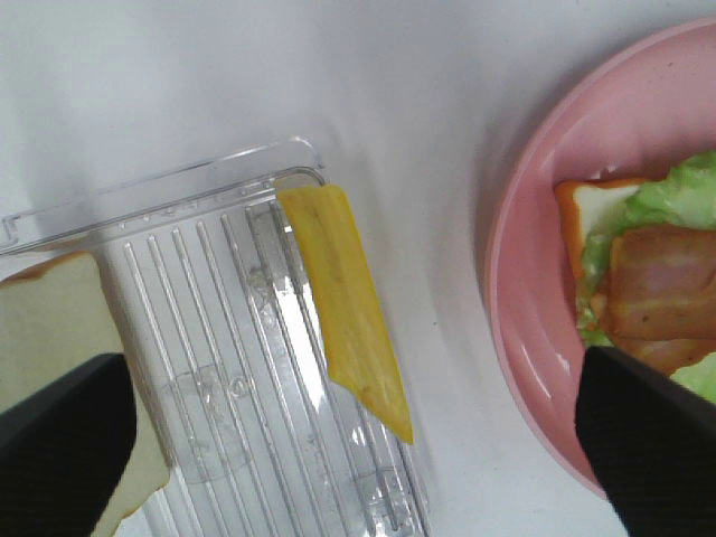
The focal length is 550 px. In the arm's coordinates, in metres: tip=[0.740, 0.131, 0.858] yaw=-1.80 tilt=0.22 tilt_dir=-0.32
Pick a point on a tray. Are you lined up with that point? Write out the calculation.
Tray: at (276, 453)
Going straight down, the gripper lands at: (348, 313)
Offset right in the picture ≈ -0.029 m
Offset up in the picture ≈ -0.084 m
Picture right, in the arm's axes = (cos(yaw), sin(yaw)) = (cos(-1.80), sin(-1.80)) = (-0.227, -0.974)
Picture up, in the arm's axes = (-sin(yaw), cos(yaw)) = (0.974, -0.227)
Move = offset right * picture right + offset up * picture up = -0.029 * (-0.227, -0.974) + (-0.084) * (0.974, -0.227) = (-0.075, 0.047) m
Goal = tip + move = (0.740, 0.131) + (-0.075, 0.047) = (0.665, 0.178) m
Length of the move = sqrt((-0.075)^2 + 0.047^2) = 0.089 m
Lined up (within 0.02 m)? 0.089 >= 0.02, so no
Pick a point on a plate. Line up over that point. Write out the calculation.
Plate: at (640, 114)
Going straight down, the gripper lands at: (348, 313)
Offset right in the picture ≈ 0.125 m
Offset up in the picture ≈ 0.072 m
Picture right, in the arm's axes = (cos(yaw), sin(yaw)) = (cos(-1.80), sin(-1.80)) = (-0.227, -0.974)
Picture up, in the arm's axes = (-sin(yaw), cos(yaw)) = (0.974, -0.227)
Move = offset right * picture right + offset up * picture up = 0.125 * (-0.227, -0.974) + 0.072 * (0.974, -0.227) = (0.042, -0.138) m
Goal = tip + move = (0.740, 0.131) + (0.042, -0.138) = (0.782, -0.007) m
Length of the move = sqrt(0.042^2 + (-0.138)^2) = 0.144 m
Lined up before the move (within 0.02 m)? 0.144 >= 0.02, so no
